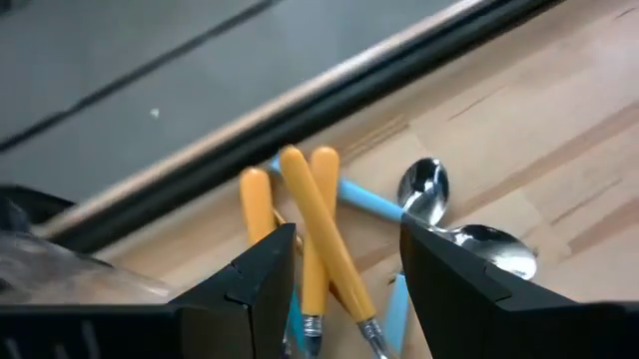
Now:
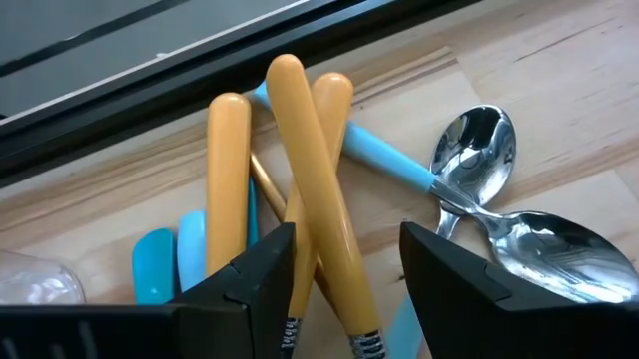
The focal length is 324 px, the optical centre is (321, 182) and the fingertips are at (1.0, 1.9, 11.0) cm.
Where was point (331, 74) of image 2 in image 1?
[322, 147]
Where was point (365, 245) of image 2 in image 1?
[360, 264]
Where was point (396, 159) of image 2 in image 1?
[374, 200]
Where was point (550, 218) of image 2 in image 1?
[480, 228]
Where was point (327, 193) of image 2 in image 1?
[328, 231]
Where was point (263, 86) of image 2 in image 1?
[276, 161]
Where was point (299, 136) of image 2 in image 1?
[305, 197]
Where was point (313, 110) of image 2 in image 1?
[311, 180]
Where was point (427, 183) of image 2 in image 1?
[398, 215]
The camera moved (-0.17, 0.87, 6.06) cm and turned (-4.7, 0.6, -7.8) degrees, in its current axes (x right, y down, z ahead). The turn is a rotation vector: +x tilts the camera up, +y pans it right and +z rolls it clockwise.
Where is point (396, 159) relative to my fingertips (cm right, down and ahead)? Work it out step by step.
Same point in image 1: (374, 200)
Lens distortion: small
Without the rotation = (374, 200) rotated by (4.7, -0.6, 7.8) degrees = (369, 180)
Parallax in x = 369 - 396 = -27 px
Pixels from centre = 369 - 321 = 48 px
Depth = (focal length · move right - pixels from centre · move ahead) / parallax = (324 · (-0.17) - 48 · 6.06) / (-27) = (-55.08 - 290.88) / (-27) = -345.96 / (-27) = 12.8 cm
Right of the camera = (x - centre x) · depth / focal length = (396 - 321) · 12.8 / 324 = 3.0 cm
Down from the camera = (y - centre y) · depth / focal length = (159 - 182) · 12.8 / 324 = -0.9 cm
From the fingertips = (right, down, depth) - fingertips = (3.0, -0.9, 12.8) - (1.0, 1.9, 11.0) = (2.0, -2.8, 1.8) cm
Between the fingers? no
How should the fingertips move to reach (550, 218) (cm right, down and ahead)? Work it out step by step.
Same point in image 1: (480, 228)
Lens distortion: small
Without the rotation = (480, 228) rotated by (4.7, -0.6, 7.8) degrees = (468, 222)
Parallax in x = 468 - 550 = -82 px
Pixels from centre = 468 - 321 = 147 px
Depth = (focal length · move right - pixels from centre · move ahead) / parallax = (324 · (-0.17) - 147 · 6.06) / (-82) = (-55.08 - 890.82) / (-82) = -945.9 / (-82) = 11.5 cm
Right of the camera = (x - centre x) · depth / focal length = (550 - 321) · 11.5 / 324 = 8.1 cm
Down from the camera = (y - centre y) · depth / focal length = (218 - 182) · 11.5 / 324 = 1.3 cm
From the fingertips = (right, down, depth) - fingertips = (8.1, 1.3, 11.5) - (1.0, 1.9, 11.0) = (7.1, -0.6, 0.5) cm
Between the fingers? no
